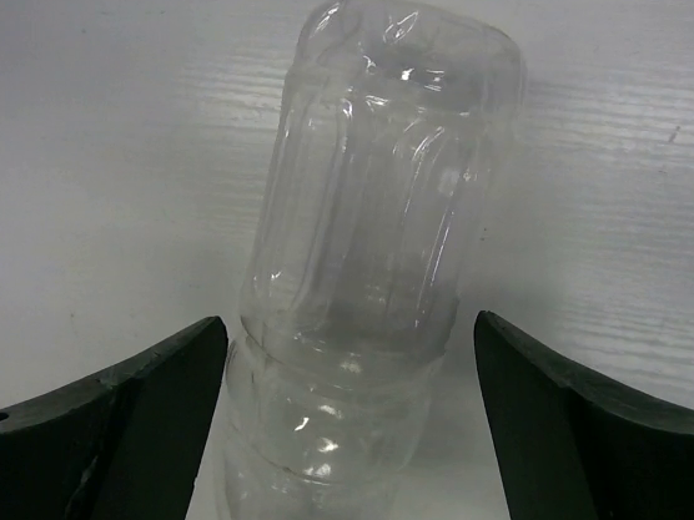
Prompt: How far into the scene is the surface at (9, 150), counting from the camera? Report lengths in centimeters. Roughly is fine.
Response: 21cm

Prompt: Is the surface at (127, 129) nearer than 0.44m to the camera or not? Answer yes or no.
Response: yes

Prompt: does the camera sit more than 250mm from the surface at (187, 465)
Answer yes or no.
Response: no

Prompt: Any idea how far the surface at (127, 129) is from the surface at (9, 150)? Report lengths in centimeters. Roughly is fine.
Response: 6cm

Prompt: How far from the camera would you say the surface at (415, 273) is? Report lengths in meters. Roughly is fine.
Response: 0.17m

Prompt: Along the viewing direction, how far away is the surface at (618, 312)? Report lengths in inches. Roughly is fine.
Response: 6in

